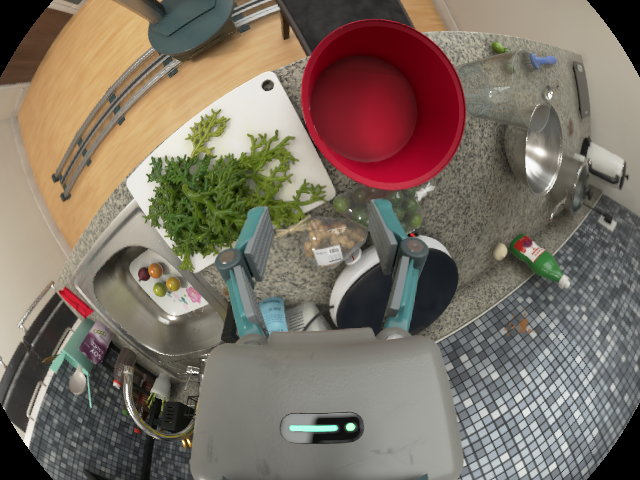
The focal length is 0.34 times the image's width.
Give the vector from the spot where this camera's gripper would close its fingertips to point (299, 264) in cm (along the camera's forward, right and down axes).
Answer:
(24.9, -3.7, 5.3)

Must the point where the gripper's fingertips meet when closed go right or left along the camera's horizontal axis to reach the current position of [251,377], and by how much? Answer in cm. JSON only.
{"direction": "left", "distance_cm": 1.8}

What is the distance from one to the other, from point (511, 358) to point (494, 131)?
1.609 feet

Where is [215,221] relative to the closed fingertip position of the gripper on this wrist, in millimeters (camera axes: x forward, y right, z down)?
(111, -130, -14)

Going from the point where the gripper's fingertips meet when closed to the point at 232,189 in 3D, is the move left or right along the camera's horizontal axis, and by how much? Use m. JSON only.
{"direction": "left", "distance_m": 0.116}

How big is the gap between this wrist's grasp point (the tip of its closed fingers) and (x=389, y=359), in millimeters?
98

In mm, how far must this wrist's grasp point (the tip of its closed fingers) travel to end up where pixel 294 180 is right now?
188

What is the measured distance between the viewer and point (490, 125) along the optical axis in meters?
0.292

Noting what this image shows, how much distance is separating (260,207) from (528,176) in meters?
0.560

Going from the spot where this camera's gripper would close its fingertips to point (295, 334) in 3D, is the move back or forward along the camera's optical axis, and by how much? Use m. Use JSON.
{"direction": "back", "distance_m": 0.075}

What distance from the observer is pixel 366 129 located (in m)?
0.283

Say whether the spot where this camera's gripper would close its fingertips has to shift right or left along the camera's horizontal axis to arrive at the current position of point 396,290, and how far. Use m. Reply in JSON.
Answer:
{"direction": "right", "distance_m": 0.030}

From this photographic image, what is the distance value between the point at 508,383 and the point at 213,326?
76.6cm

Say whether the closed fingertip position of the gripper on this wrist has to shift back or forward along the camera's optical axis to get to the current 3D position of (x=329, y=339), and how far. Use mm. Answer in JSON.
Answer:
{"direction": "back", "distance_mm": 77}

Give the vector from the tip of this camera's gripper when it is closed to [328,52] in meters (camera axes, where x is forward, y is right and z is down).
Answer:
(0.039, 0.009, -0.197)

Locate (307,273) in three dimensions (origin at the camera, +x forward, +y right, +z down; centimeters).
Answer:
(39.8, -2.3, 6.2)

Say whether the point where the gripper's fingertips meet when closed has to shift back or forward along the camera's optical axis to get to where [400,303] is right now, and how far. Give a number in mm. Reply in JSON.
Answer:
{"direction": "back", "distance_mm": 60}

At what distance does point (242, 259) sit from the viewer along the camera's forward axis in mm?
102

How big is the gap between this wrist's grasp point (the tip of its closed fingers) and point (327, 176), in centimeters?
19.1

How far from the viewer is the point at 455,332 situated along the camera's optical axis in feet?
1.399
